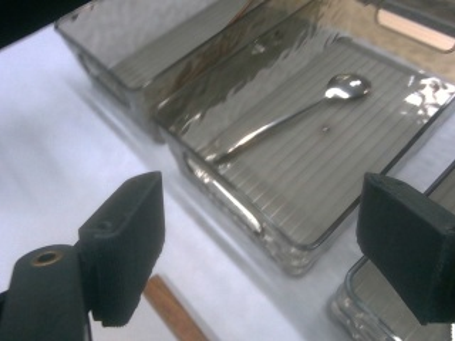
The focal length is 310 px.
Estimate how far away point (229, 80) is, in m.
0.275
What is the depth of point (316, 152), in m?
0.287
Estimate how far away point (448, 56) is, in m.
0.297
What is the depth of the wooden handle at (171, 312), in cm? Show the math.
True size ≈ 1.6 cm
Opposite edges: (164, 319), (182, 305)
Apparent size = √((182 − 164)² + (319 − 305)²) = 23 px
Distance from the camera = focal length × true size / apparent size = 310 × 1.6 / 23 = 21.6 cm
